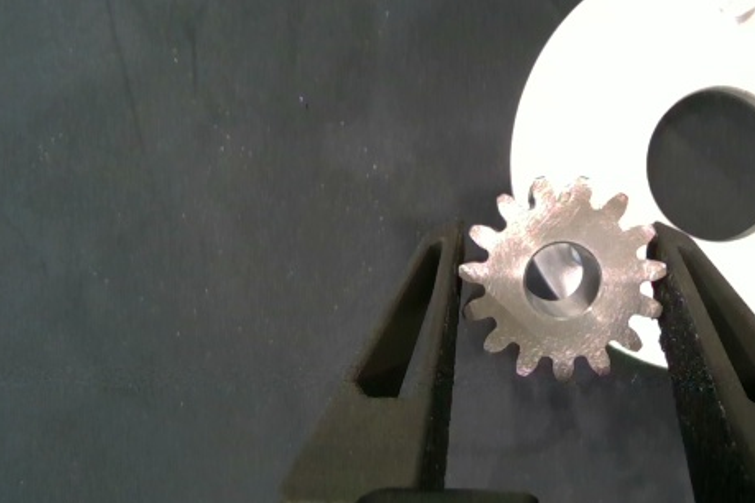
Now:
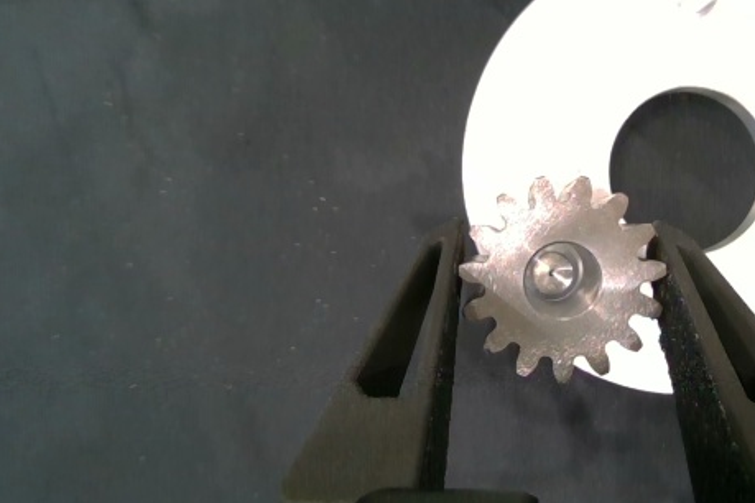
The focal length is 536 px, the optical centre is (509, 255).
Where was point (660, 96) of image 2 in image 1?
[696, 94]
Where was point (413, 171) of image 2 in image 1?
[463, 146]
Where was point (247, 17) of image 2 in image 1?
out of view
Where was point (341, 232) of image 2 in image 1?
[390, 199]
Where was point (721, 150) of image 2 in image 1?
[748, 148]
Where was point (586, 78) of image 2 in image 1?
[631, 70]
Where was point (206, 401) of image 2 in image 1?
[248, 353]
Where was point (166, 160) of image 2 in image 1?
[228, 118]
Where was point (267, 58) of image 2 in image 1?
[332, 28]
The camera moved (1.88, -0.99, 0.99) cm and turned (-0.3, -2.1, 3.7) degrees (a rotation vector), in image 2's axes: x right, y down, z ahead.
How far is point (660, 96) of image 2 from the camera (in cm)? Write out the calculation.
Same point in image 1: (696, 94)
Lens distortion: small
With the camera's turn undone = (696, 94) rotated by (0.3, 2.1, -3.7) degrees = (708, 76)
Disparity in x = 708 - 660 = 48 px
Pixels from centre = 708 - 509 = 199 px
Depth = (focal length · move right - pixels from centre · move ahead) / disparity = (536 · 1.88 - 199 · 0.99) / 48 = (1007.68 - 197.01) / 48 = 810.67 / 48 = 16.9 cm
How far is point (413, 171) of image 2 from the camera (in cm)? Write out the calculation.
Same point in image 1: (463, 146)
Lens distortion: small
With the camera's turn undone = (463, 146) rotated by (0.3, 2.1, -3.7) degrees = (476, 146)
Disparity in x = 476 - 413 = 63 px
Pixels from centre = 476 - 509 = -33 px
Depth = (focal length · move right - pixels from centre · move ahead) / disparity = (536 · 1.88 - (-33) · 0.99) / 63 = (1007.68 - (-32.67)) / 63 = 1040.35 / 63 = 16.5 cm
